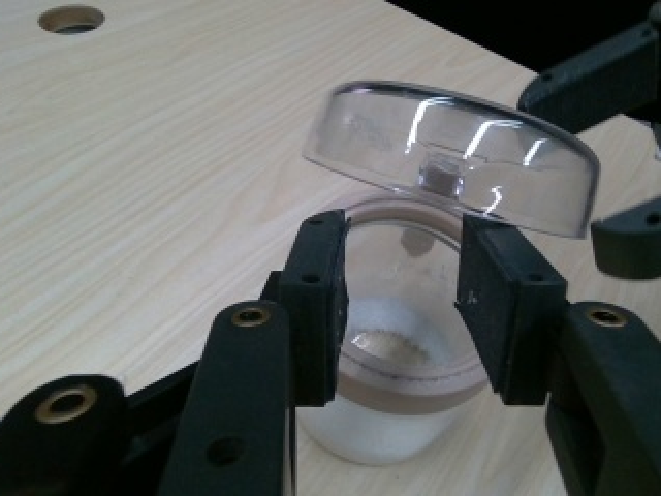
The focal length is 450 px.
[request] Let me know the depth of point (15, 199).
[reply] ~0.272 m
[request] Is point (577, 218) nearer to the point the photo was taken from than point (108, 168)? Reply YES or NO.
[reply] YES
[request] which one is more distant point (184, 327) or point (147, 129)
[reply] Point (147, 129)
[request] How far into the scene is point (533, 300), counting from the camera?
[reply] ~0.072 m
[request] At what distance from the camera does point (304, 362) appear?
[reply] ~0.081 m
